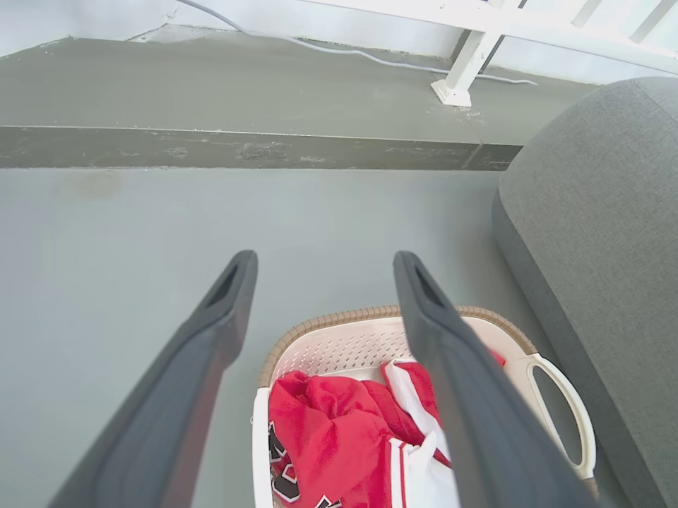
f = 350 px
Prompt: Let me know the depth of the low step at column 145, row 147. [centimeters]
Response: 49.4 centimeters.

Prompt: Which is closer to the camera if you compare the spot at pixel column 54, row 49 and the spot at pixel column 195, row 356?
Response: The spot at pixel column 195, row 356.

Prompt: Could you estimate how far the spot at pixel column 292, row 51 is from the camera, in centimeters?
Response: 70.8 centimeters.

Prompt: Would you say the spot at pixel column 474, row 158 or the spot at pixel column 628, row 101 is farther from the camera?
Response: The spot at pixel column 474, row 158.

Prompt: Work out how far the spot at pixel column 54, row 118 is from the camera's viewpoint. [centimeters]
Response: 43.7 centimeters.

Prompt: the depth at the spot at pixel column 138, row 104, in centimeters?
Response: 49.6 centimeters.

Prompt: Tell me the distance between the spot at pixel column 292, row 51 and the low step at column 145, row 147. [centimeters]
Response: 39.4 centimeters.

Prompt: Distance, the spot at pixel column 628, row 101 to the spot at pixel column 54, row 118, in centimeters?
Response: 73.3 centimeters.

